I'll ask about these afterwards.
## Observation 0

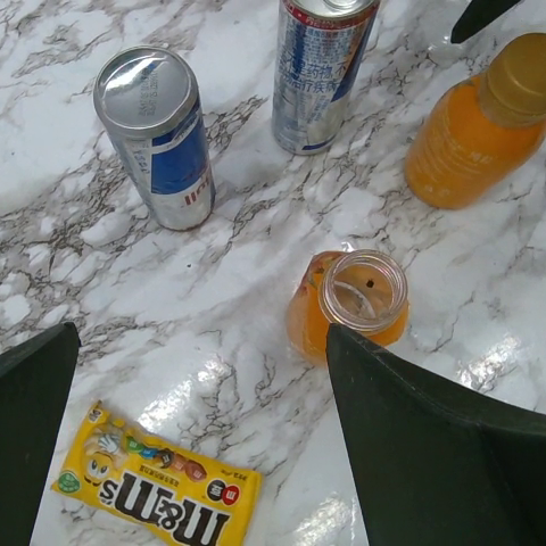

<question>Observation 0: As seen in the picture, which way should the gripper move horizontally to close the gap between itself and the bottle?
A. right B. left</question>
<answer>A. right</answer>
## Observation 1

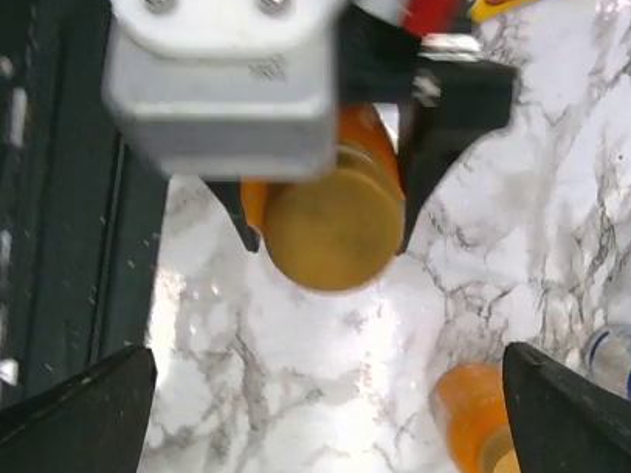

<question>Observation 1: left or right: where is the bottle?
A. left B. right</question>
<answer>B. right</answer>
